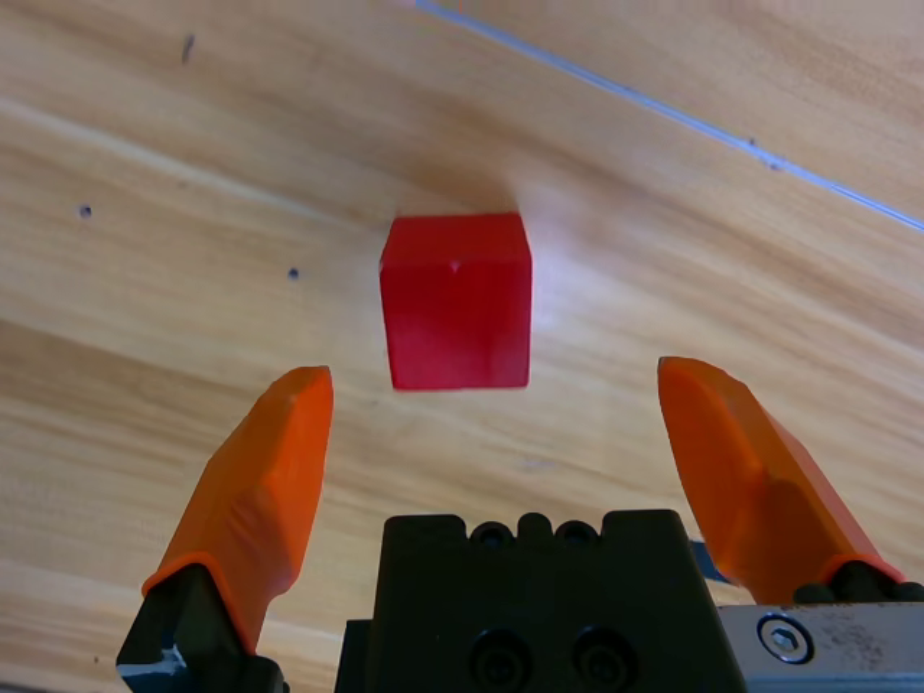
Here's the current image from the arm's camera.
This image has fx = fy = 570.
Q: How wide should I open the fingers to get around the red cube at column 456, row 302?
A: 3.9 centimeters.
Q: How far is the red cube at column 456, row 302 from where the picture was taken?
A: 15.0 centimeters.
